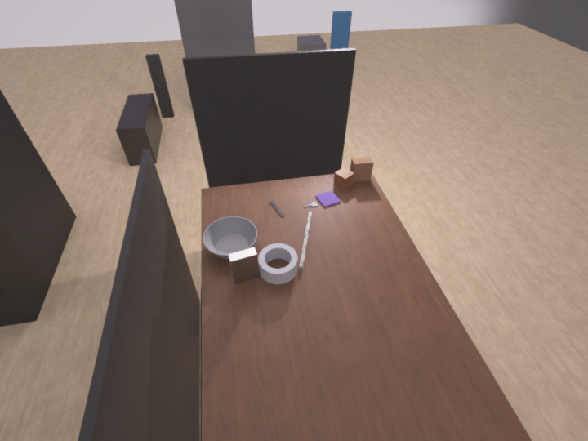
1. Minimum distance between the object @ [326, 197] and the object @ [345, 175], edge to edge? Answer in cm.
around 4 cm
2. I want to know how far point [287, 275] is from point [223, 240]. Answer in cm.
around 25 cm
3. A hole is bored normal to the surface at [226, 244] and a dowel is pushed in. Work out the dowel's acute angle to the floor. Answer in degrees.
around 90 degrees
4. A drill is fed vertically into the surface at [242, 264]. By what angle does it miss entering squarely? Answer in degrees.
around 90 degrees
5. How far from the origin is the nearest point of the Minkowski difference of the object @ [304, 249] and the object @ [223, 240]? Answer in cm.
around 14 cm
